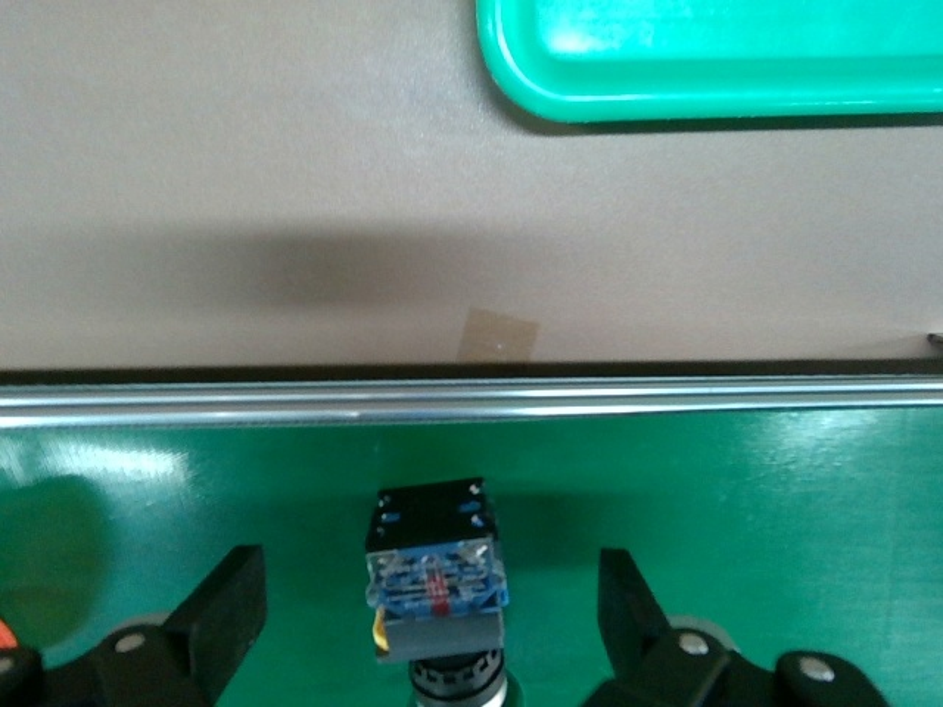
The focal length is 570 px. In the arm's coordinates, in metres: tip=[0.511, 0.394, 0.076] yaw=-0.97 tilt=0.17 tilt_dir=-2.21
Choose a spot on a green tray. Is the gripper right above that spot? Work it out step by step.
Green tray: at (575, 59)
Going straight down, the gripper lands at: (437, 520)
Offset right in the image ≈ 0.052 m
Offset up in the image ≈ 0.147 m
Image right, in the arm's axes = (cos(yaw), sin(yaw)) = (cos(-0.97), sin(-0.97)) = (0.565, -0.825)
Image up, in the arm's axes = (-sin(yaw), cos(yaw)) = (0.825, 0.565)
Move = offset right * image right + offset up * image up = 0.052 * (0.565, -0.825) + 0.147 * (0.825, 0.565) = (0.151, 0.040) m
Target = tip + move = (0.511, 0.394) + (0.151, 0.040) = (0.662, 0.434) m
Length of the move = sqrt(0.151^2 + 0.040^2) = 0.156 m
Lined up (within 0.02 m)? 0.156 >= 0.02, so no
